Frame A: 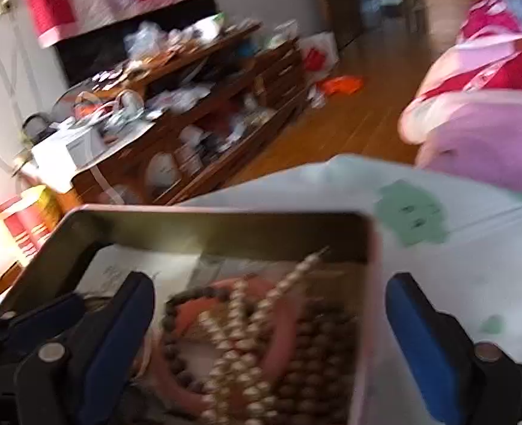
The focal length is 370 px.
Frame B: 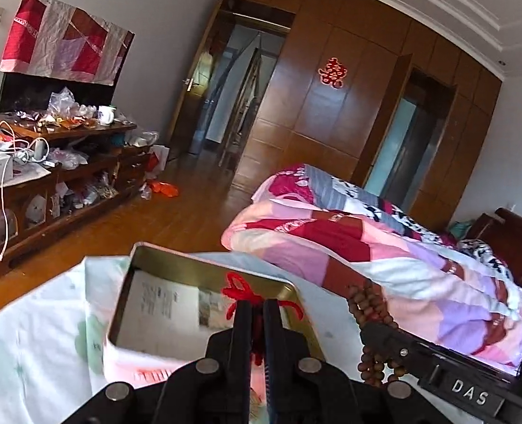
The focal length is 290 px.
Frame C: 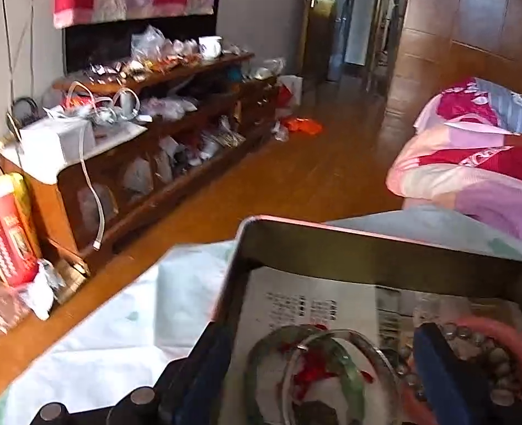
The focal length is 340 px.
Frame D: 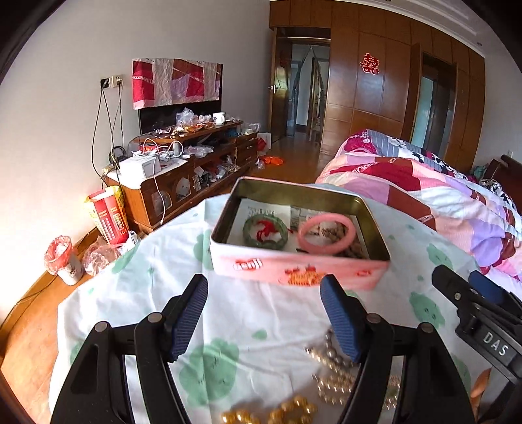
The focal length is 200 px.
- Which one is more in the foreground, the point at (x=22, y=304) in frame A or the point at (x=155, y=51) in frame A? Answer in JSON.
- {"estimate": "point at (x=22, y=304) in frame A"}
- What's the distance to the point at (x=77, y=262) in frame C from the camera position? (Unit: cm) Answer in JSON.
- {"estimate_cm": 97.6}
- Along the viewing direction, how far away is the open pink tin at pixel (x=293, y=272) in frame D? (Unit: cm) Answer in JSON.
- {"estimate_cm": 19.6}
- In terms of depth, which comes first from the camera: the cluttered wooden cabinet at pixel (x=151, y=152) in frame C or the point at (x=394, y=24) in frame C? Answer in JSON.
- {"estimate": "cluttered wooden cabinet at pixel (x=151, y=152) in frame C"}
